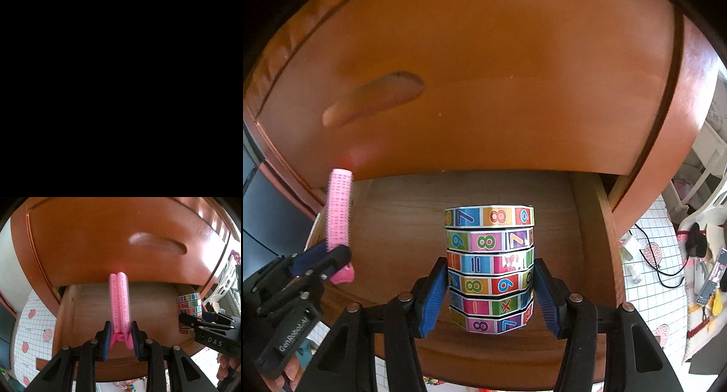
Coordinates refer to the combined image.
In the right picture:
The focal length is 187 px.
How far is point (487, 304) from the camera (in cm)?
8.6
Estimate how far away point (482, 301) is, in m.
0.087
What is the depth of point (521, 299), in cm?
9.1
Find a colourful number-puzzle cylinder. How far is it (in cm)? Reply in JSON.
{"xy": [489, 265], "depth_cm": 8.7}
